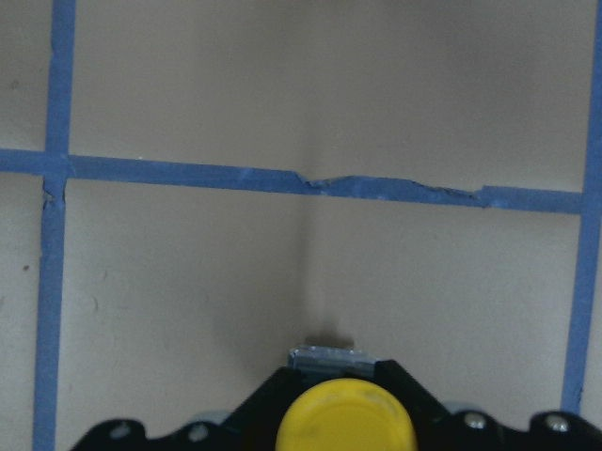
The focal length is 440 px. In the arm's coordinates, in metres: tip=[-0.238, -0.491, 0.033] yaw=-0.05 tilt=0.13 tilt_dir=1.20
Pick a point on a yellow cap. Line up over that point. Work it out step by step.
Yellow cap: at (347, 420)
Going straight down, the gripper lands at: (335, 382)
Offset right in the image ≈ -0.001 m
Offset up in the image ≈ 0.003 m
Image right, in the arm's axes = (cos(yaw), sin(yaw)) = (cos(-0.05), sin(-0.05)) = (0.999, -0.050)
Image up, in the arm's axes = (-sin(yaw), cos(yaw)) = (0.050, 0.999)
Move = offset right × image right + offset up × image up = -0.001 × (0.999, -0.050) + 0.003 × (0.050, 0.999) = (-0.001, 0.003) m
Goal = tip + move = (-0.238, -0.491) + (-0.001, 0.003) = (-0.239, -0.488) m
Distance to move = √((-0.001)² + 0.003²) = 0.003 m
Lined up before the move (within 0.02 m)? 0.003 < 0.02, so yes
